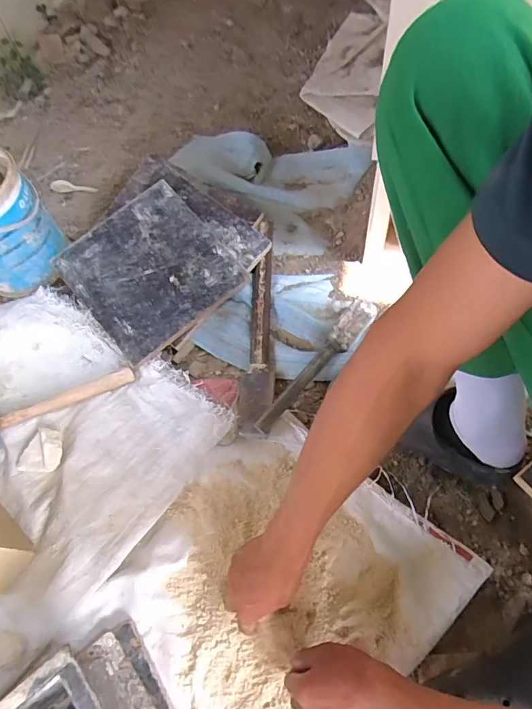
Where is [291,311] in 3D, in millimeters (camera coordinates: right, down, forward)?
(43, -69, 720)

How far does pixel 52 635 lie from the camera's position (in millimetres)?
522

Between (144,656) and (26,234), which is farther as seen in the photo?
(26,234)

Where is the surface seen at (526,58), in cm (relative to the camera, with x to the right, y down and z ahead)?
(17.2, -19.3, 29.6)

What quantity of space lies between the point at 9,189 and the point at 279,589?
2.226 ft

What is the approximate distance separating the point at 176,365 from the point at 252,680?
0.463 m

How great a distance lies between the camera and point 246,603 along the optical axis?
0.437 m

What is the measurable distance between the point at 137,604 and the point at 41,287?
540 millimetres

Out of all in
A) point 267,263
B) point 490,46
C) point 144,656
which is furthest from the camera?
point 267,263

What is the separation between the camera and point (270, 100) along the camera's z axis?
1.050m

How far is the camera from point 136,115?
101.8cm

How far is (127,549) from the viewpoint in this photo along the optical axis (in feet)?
1.878

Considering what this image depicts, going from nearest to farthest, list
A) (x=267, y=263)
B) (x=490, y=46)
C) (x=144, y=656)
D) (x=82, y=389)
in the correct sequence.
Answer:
(x=490, y=46) → (x=144, y=656) → (x=82, y=389) → (x=267, y=263)

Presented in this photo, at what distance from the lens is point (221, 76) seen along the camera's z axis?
108.1 cm

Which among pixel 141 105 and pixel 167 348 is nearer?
pixel 167 348

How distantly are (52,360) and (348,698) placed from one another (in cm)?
63.6

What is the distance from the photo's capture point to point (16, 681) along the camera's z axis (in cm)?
50.0

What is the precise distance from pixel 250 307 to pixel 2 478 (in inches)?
18.40

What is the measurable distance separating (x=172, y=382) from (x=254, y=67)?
86.4 centimetres

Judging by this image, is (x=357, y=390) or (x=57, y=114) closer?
(x=357, y=390)

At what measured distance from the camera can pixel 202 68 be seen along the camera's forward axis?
3.602ft

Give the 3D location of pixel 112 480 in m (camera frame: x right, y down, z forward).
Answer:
(-0.222, 0.184, 0.616)

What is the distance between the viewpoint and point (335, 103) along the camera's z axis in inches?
39.59
